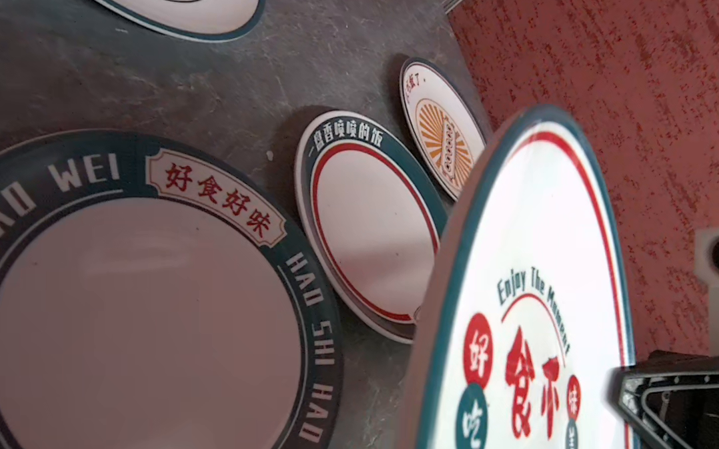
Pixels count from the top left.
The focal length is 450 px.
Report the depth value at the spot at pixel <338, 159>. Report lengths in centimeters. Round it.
Roughly 36 cm from the viewpoint.

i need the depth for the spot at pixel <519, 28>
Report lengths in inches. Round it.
That's 28 in.

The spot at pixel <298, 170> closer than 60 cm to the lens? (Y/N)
Y.

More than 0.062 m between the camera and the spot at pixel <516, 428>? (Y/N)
Y.

